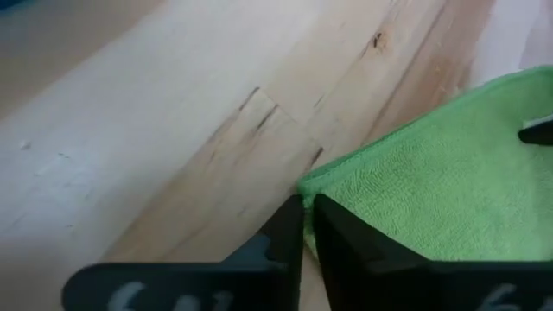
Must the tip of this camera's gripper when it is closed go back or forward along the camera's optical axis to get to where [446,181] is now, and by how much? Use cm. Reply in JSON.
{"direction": "forward", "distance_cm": 3.2}

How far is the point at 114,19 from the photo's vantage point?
88 mm

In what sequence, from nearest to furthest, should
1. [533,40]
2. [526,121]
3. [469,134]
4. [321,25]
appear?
1. [321,25]
2. [469,134]
3. [526,121]
4. [533,40]

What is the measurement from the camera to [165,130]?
3.53 inches

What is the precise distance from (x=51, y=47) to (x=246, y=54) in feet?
0.196

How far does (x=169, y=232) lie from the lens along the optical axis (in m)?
0.086

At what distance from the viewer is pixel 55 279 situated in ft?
0.238

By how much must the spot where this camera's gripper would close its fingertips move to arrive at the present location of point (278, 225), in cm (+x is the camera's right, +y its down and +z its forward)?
(-1.0, -0.1, -3.3)

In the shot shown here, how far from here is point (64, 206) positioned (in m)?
0.076

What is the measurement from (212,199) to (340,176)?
5.2 cm

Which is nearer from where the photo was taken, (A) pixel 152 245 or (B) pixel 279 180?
(A) pixel 152 245

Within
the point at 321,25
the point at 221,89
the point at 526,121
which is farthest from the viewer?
the point at 526,121

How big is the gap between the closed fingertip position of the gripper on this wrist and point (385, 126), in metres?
0.057

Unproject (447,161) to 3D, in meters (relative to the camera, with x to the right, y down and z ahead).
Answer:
(0.087, 0.002, 0.144)

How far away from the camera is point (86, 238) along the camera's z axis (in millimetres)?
77

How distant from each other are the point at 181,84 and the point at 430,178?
121 mm

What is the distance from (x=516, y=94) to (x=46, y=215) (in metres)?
0.245

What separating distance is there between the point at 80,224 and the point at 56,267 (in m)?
0.012

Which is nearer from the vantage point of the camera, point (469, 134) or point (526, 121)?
point (469, 134)

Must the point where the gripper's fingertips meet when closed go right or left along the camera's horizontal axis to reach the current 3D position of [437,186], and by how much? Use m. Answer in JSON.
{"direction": "right", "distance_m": 0.069}

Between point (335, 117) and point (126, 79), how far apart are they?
0.079m

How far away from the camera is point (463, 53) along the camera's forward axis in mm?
168

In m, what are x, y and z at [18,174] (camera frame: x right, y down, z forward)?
(-0.068, 0.004, 0.072)

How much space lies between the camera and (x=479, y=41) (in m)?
0.179

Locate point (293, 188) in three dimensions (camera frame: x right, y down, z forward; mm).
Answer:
(5, 12, 106)

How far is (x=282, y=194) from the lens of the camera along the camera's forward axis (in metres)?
0.104

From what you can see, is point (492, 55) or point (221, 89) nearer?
point (221, 89)
